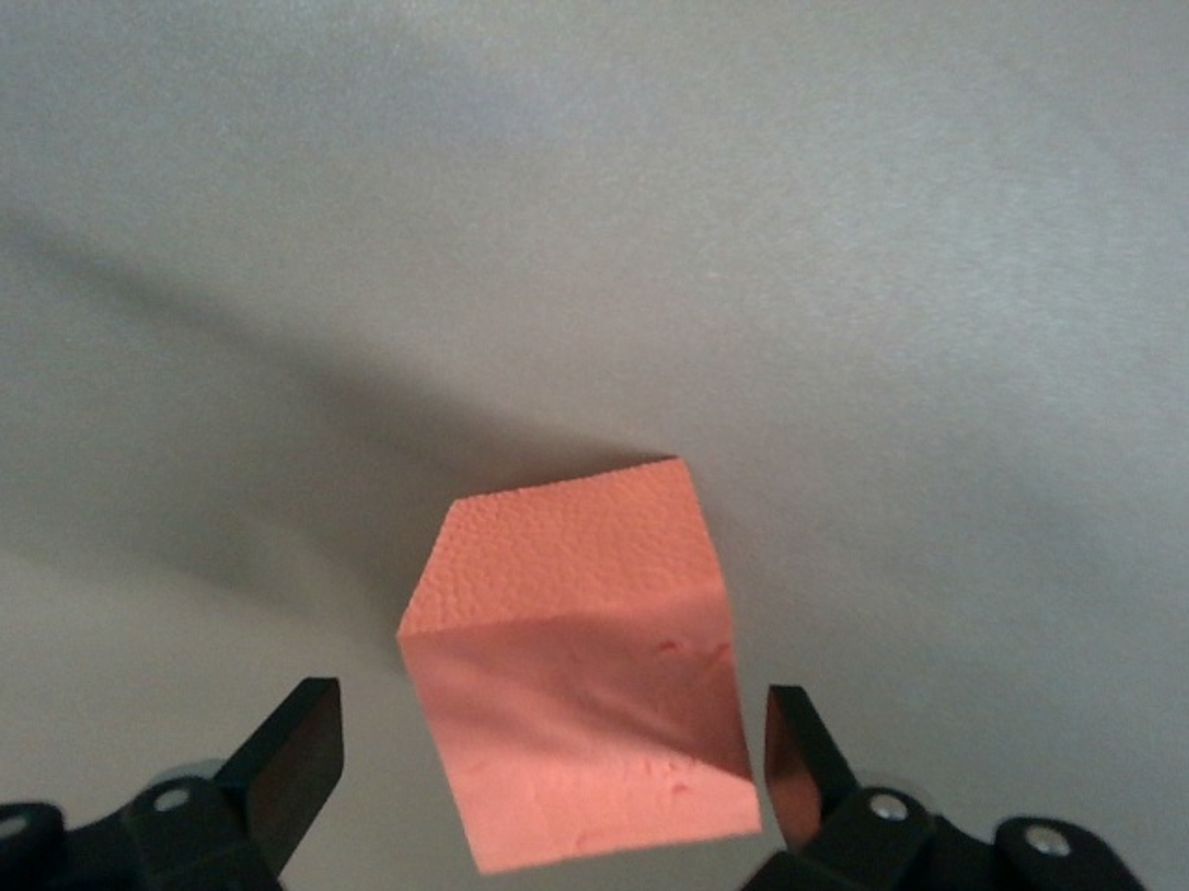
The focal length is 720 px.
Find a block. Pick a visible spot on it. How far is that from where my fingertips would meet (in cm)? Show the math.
Where the fingertips would meet: pixel (555, 725), depth ≈ 16.4 cm
Block: pixel (567, 648), depth ≈ 12.5 cm
Ahead = object depth − fingertip depth = 12.5 − 16.4 = -3.9 cm
Right of the fingertips ≈ 0.5 cm
Down from the fingertips ≈ -2.8 cm
Distance = √(ahead² + right² + down²) = √((-3.9)² + 0.5² + (-2.8)²) = 4.8 cm
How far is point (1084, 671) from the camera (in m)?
0.20
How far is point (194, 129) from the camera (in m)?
0.15
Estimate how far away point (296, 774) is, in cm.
13.0
